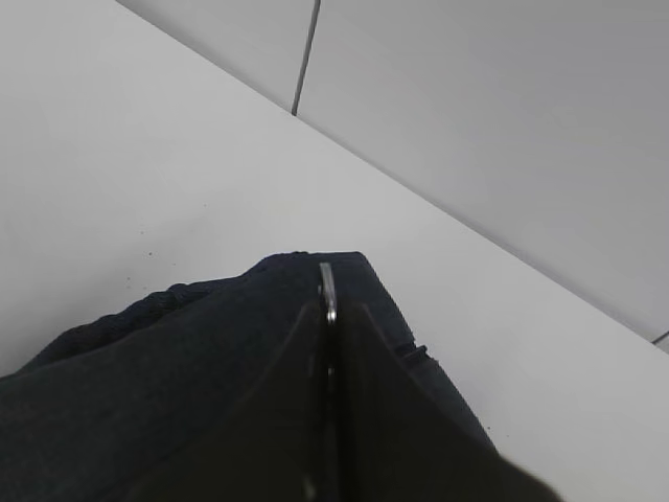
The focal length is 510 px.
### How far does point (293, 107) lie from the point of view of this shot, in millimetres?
530

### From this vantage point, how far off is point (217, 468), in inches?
2.4

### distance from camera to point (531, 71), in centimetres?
37.1

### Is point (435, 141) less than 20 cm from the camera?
No.

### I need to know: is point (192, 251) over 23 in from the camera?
No.

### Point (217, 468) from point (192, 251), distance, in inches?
14.1

